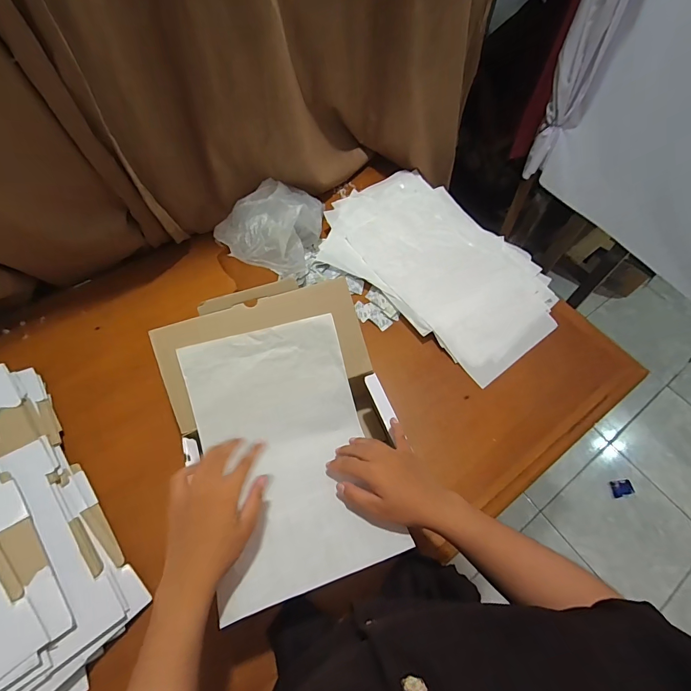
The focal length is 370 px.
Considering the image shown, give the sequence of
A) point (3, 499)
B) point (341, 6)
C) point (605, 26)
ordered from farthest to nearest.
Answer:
point (605, 26)
point (341, 6)
point (3, 499)

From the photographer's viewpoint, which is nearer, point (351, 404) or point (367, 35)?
point (351, 404)

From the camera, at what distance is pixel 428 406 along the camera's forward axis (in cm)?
63.1

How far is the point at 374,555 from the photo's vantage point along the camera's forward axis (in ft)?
1.32

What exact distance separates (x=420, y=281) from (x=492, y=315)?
0.484 ft

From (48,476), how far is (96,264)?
398mm

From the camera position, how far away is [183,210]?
706 millimetres

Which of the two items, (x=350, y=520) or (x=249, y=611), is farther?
(x=350, y=520)

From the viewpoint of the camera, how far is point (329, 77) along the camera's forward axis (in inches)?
27.95

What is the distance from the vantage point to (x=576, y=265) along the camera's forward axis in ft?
4.76

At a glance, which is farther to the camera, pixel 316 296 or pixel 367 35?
pixel 367 35

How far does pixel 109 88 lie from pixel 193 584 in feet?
2.01

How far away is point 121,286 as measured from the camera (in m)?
0.74

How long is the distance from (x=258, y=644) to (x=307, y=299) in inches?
17.86

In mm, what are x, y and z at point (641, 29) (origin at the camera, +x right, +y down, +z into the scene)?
(541, -578, 683)

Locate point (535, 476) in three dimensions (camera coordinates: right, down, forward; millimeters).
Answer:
(299, 207, 584)

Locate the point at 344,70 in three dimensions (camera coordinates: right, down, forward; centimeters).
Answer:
(-0.1, -51.7, 70.3)

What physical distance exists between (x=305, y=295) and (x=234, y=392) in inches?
6.49

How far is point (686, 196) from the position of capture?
71.0 centimetres

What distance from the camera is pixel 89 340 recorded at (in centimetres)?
67.5

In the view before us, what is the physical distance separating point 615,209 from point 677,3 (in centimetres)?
37.9

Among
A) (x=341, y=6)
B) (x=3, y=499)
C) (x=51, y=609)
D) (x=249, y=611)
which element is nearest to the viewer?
(x=249, y=611)

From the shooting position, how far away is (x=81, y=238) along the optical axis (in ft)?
2.14
